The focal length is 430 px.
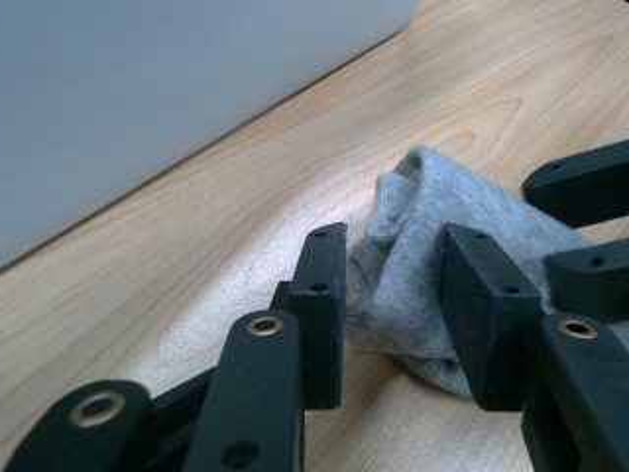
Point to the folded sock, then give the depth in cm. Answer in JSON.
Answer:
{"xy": [400, 236], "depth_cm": 8.6}

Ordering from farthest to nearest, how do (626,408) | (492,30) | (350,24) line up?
(492,30) > (350,24) > (626,408)

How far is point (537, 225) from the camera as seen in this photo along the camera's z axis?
0.097 metres

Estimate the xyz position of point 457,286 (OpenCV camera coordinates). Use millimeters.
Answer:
(27, 10, 79)

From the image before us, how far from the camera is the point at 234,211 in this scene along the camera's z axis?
0.142 meters

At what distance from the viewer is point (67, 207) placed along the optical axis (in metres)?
0.122

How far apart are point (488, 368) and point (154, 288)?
0.092 metres

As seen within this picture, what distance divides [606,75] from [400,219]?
0.796 ft

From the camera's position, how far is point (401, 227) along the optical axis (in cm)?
8.8

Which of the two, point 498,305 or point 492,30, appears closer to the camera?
point 498,305

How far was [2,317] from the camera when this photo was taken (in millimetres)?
113

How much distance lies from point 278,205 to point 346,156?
0.124 feet

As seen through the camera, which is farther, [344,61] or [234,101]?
[344,61]

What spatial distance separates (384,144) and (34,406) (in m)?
0.139

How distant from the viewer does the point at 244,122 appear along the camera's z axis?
168 millimetres

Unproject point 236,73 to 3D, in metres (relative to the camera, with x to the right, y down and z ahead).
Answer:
(-0.025, -0.053, 0.141)

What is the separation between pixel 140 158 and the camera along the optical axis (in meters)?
0.132

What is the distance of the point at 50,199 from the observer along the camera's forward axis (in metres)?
0.116
